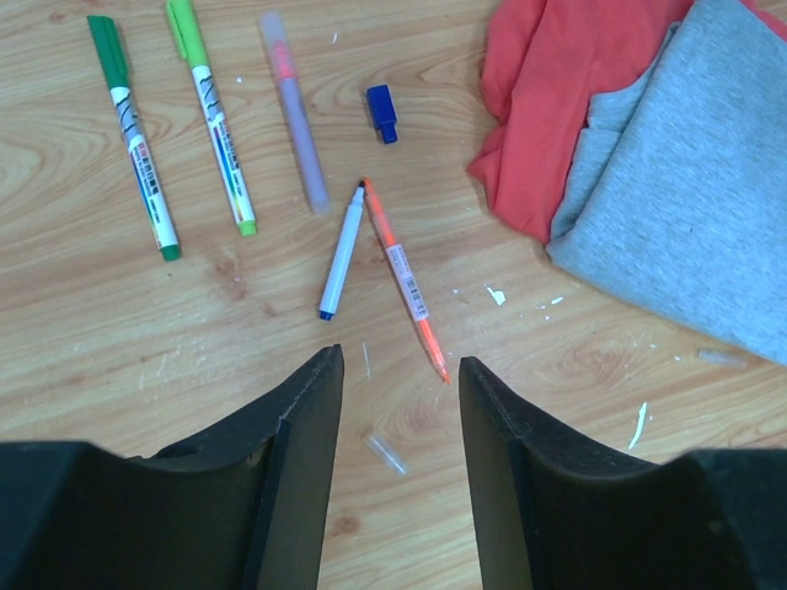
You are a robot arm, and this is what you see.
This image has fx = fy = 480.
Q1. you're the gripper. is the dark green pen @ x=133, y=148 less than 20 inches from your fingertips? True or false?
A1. True

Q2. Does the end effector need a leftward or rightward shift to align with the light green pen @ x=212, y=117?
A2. Left

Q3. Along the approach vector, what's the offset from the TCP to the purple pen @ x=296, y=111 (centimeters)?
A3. Approximately 18.3 centimeters

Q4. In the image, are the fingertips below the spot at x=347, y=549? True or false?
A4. False

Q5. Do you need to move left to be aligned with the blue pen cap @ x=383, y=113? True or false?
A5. True

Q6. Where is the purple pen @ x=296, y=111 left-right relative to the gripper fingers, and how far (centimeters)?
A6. 6.5 centimeters left

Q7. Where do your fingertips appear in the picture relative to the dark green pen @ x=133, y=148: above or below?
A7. Below

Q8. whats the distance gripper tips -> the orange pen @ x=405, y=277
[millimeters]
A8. Approximately 148 millimeters

